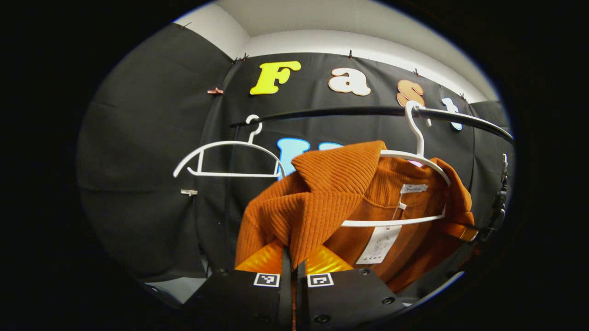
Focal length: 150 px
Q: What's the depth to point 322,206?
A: Estimated at 9.8 centimetres.
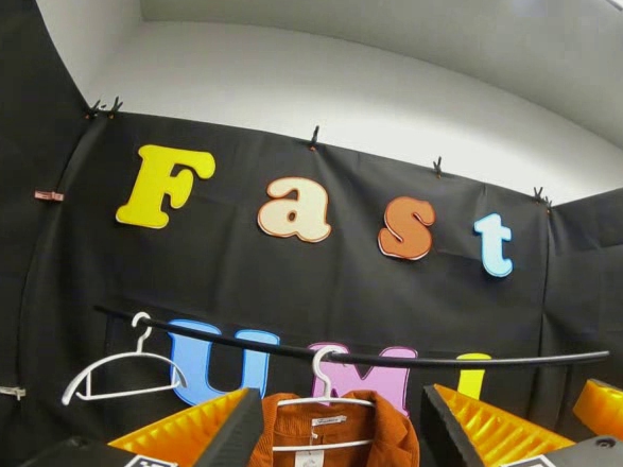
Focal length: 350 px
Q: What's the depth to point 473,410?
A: Estimated at 10.7 centimetres.
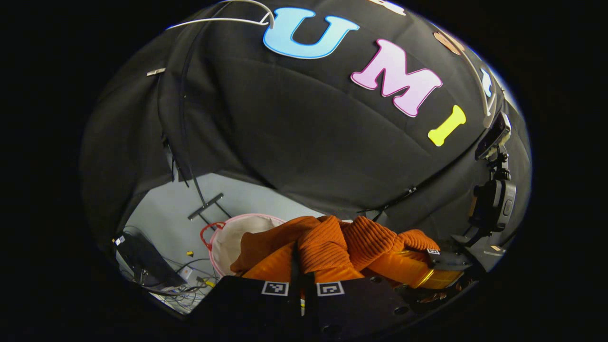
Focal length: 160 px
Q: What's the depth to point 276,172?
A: Estimated at 76.5 centimetres.
